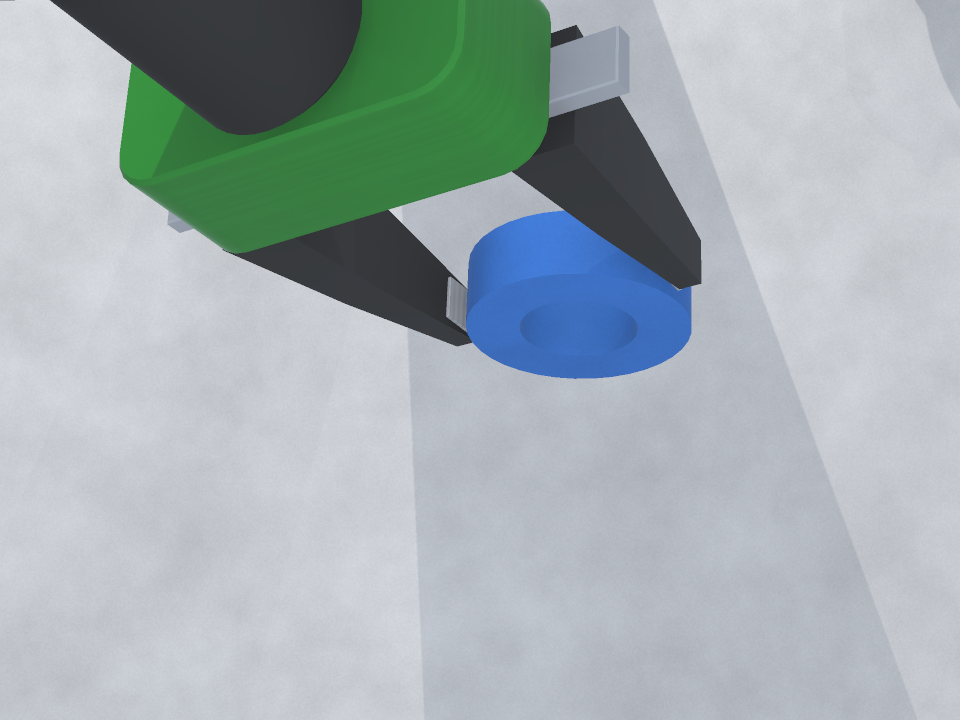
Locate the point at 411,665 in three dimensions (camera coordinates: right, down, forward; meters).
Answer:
(-0.029, 0.129, 0.907)

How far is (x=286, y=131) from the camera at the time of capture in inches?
18.59

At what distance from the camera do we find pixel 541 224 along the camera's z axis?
0.561m

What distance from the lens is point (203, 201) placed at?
1.632ft

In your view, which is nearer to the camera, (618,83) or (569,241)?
(618,83)

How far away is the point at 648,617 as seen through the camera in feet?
2.981

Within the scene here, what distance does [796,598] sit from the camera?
2.984 feet

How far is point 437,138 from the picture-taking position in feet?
1.541

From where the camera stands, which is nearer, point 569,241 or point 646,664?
point 569,241

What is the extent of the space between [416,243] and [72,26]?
414mm

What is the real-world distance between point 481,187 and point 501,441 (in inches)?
4.37

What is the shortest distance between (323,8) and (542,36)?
56 mm

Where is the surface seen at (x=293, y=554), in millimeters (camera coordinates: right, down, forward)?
(-79, 83, 912)

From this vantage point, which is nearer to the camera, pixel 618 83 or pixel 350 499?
pixel 618 83

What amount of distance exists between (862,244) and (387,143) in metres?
0.492

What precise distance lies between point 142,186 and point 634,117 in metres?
0.470

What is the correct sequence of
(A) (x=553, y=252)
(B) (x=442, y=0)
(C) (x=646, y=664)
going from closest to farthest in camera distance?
(B) (x=442, y=0) < (A) (x=553, y=252) < (C) (x=646, y=664)

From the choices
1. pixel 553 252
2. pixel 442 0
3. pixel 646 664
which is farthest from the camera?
pixel 646 664

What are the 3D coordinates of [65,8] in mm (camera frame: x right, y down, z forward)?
(-85, -72, 438)

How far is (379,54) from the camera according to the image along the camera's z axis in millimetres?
466

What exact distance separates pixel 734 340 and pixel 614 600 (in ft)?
0.404

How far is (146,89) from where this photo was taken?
0.505m

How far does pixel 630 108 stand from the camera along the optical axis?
36.84 inches
